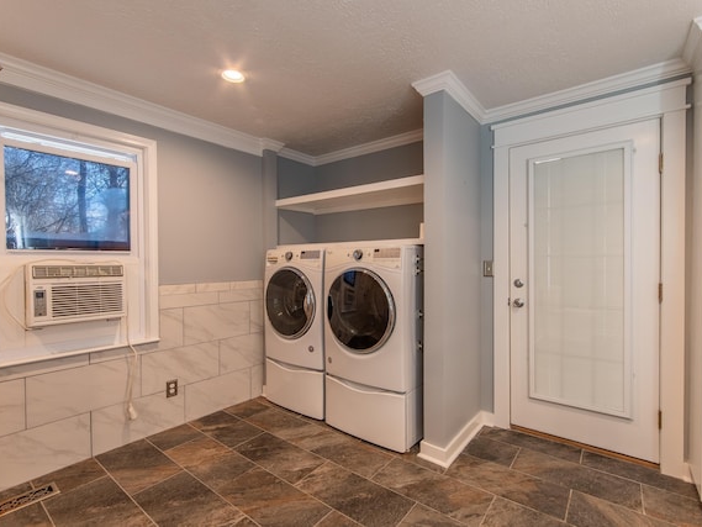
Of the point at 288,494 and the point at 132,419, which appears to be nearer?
the point at 288,494

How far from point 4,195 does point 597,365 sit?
11.3ft

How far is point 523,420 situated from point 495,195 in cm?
152

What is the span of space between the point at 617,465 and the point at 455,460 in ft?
2.89

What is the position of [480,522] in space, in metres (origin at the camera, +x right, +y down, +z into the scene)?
(0.57, 1.15, 1.62)

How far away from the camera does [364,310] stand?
231 centimetres

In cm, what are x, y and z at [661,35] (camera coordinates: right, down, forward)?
(142, -105, 170)

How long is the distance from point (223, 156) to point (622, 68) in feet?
8.54

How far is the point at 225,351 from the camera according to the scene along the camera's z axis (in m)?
2.79

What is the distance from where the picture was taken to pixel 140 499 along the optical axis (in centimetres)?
175

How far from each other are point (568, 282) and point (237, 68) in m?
2.32

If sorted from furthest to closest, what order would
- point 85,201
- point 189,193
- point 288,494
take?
point 189,193
point 85,201
point 288,494

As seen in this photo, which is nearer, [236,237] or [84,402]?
[84,402]

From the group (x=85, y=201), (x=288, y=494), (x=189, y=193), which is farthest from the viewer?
(x=189, y=193)

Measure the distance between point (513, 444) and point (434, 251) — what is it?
133 centimetres

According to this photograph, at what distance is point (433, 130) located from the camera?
6.87 ft

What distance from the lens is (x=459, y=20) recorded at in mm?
1582

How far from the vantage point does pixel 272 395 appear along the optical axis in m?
2.89

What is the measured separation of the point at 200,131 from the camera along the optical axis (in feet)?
8.64

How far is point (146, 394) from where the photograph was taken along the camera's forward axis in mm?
2340

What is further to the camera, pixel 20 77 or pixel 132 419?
pixel 132 419

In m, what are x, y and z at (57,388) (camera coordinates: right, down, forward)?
(-1.64, 0.70, 1.98)

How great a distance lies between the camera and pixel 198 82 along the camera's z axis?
6.76 feet
